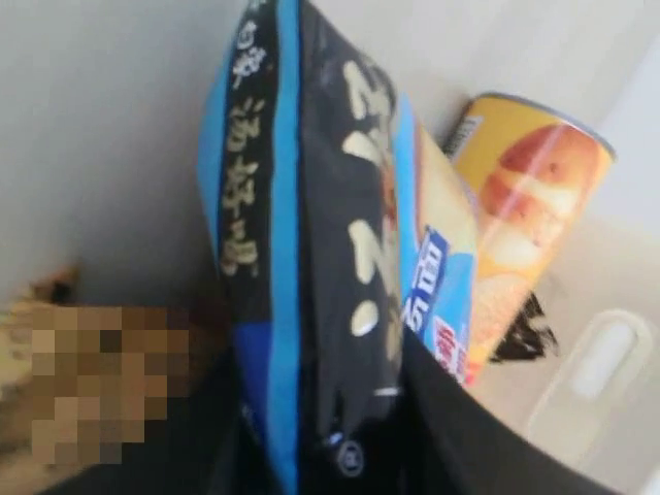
pixel <63, 46>/the blue snack bag at <310, 206> closer to camera = the blue snack bag at <310, 206>
nearer of pixel <234, 139> and pixel <188, 285> = pixel <234, 139>
pixel <102, 112> camera depth = 0.114 m
pixel <155, 229> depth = 0.142 m
pixel <455, 434> distance to camera = 0.068 m
depth of pixel <279, 99> = 0.075 m
